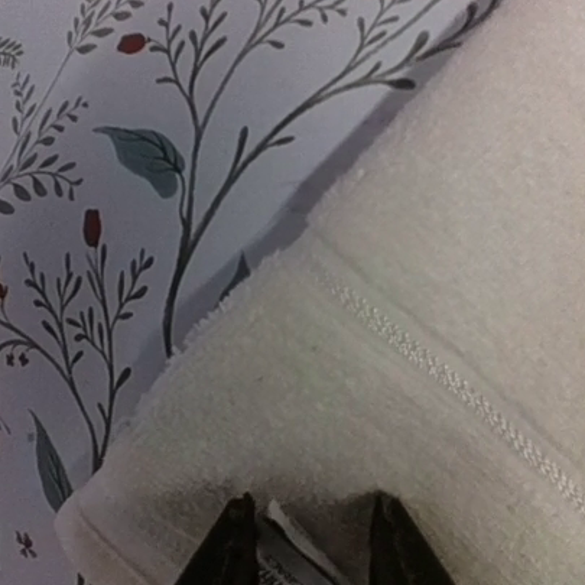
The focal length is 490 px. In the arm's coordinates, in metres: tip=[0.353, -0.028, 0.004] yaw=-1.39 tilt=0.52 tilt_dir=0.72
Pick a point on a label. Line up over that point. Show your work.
Label: pixel (298, 559)
Going straight down, the gripper lands at: (315, 518)
Error right in the image ≈ -0.003 m
Error up in the image ≈ -0.010 m
Image right, in the arm's axes = (cos(yaw), sin(yaw)) = (cos(-1.39), sin(-1.39)) = (0.180, -0.984)
Image up, in the arm's axes = (-sin(yaw), cos(yaw)) = (0.984, 0.180)
Move = error right × image right + error up × image up = -0.003 × (0.180, -0.984) + (-0.010) × (0.984, 0.180) = (-0.010, 0.001) m
Target = tip + move = (0.353, -0.028) + (-0.010, 0.001) = (0.343, -0.027) m
Length of the move = √((-0.010)² + 0.001²) = 0.010 m
Lined up before the move (within 0.02 m)? 0.010 < 0.02, so yes
